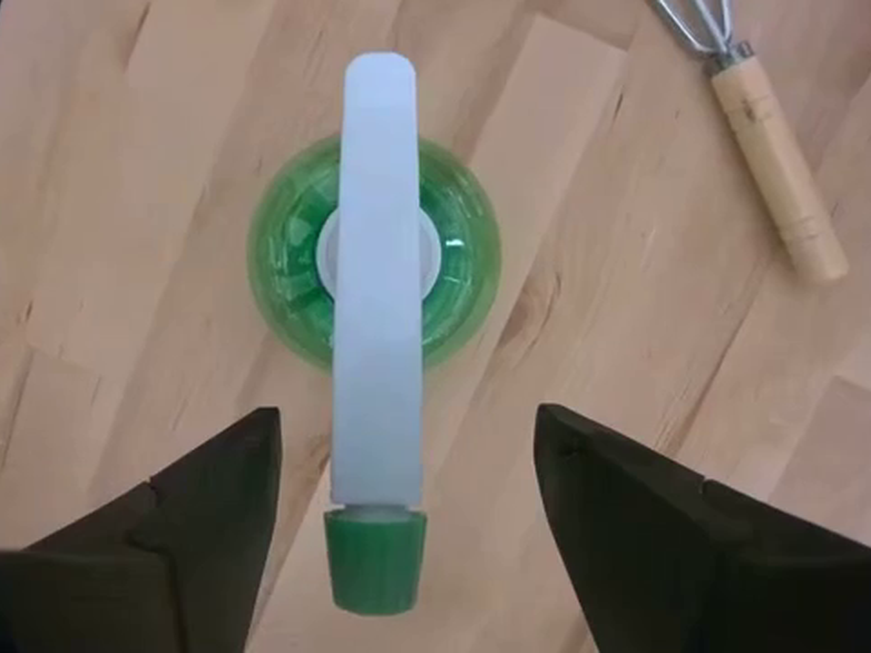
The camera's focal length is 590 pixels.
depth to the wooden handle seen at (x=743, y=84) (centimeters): 22.4
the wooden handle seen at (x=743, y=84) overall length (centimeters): 9.3
